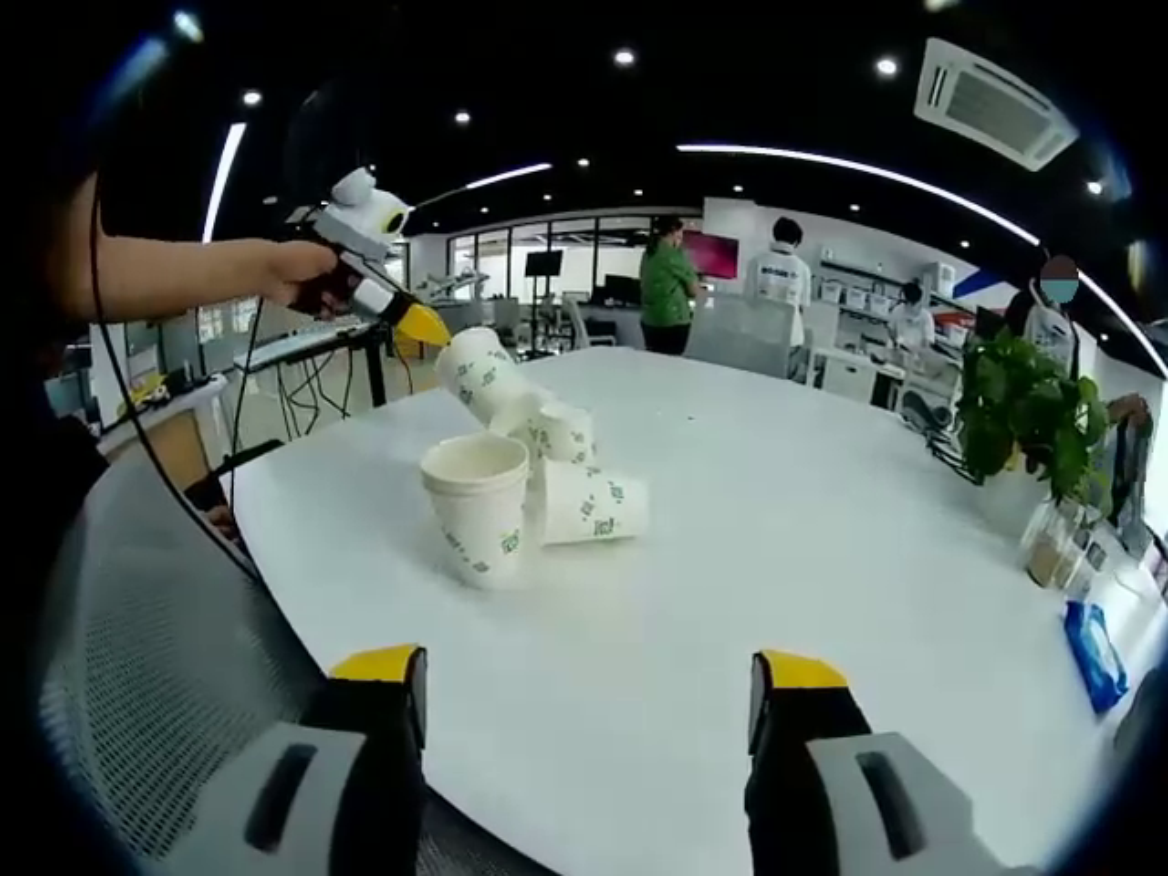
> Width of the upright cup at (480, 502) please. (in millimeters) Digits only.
58
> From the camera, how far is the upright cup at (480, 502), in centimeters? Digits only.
23.3
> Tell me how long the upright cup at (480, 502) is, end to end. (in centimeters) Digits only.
11.1
